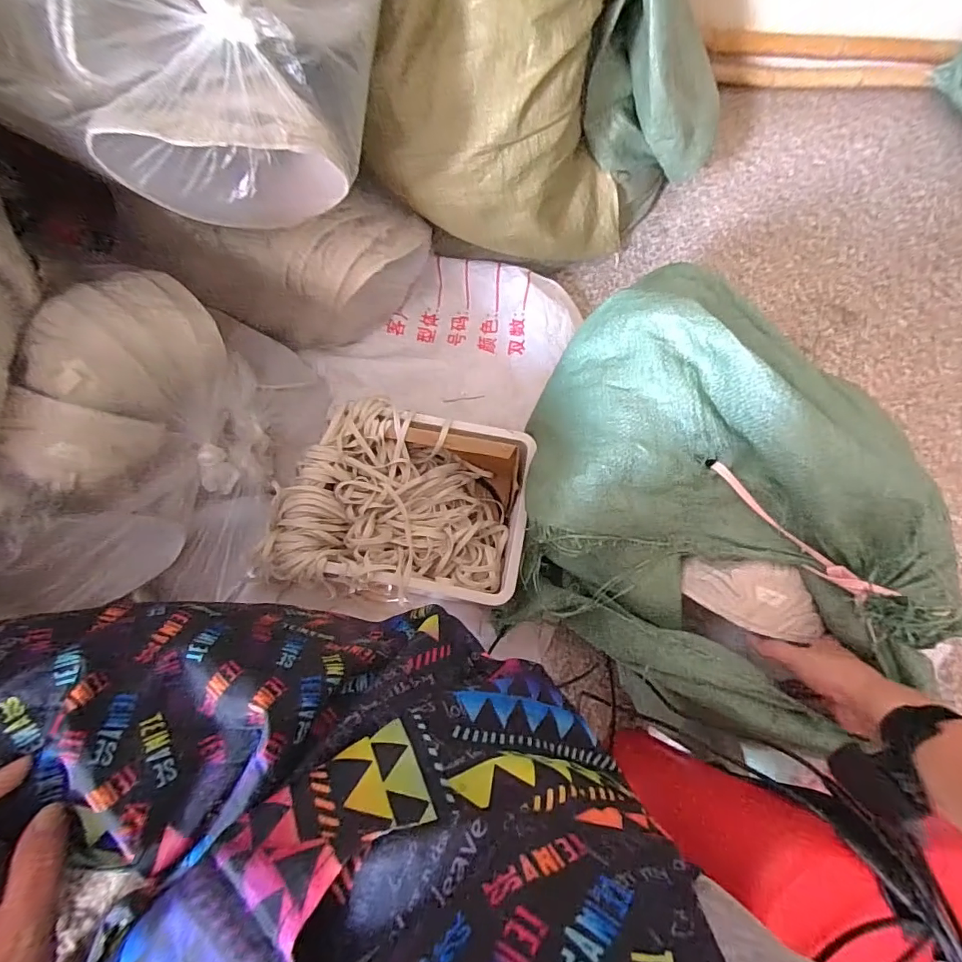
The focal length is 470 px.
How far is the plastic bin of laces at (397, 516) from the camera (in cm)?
68.3
